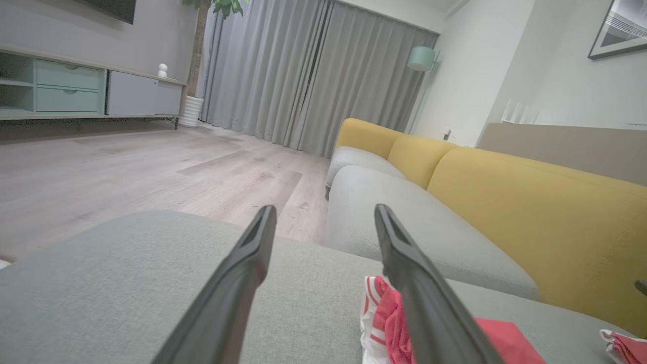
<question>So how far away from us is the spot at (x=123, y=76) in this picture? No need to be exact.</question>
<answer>Approximately 176 centimeters</answer>
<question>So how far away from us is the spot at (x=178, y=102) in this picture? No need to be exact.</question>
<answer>Approximately 252 centimeters</answer>
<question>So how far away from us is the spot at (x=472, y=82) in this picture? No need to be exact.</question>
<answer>Approximately 208 centimeters</answer>
